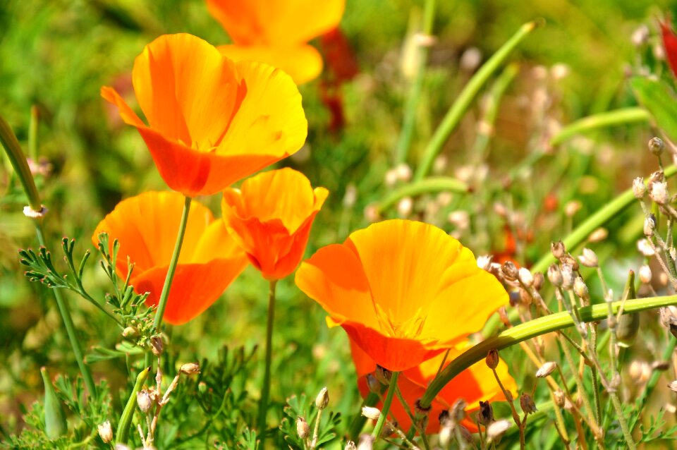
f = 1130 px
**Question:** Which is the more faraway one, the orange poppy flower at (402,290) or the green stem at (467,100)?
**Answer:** The green stem, by depth.

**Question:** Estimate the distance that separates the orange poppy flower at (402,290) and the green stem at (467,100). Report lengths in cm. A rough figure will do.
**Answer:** ~12 centimetres

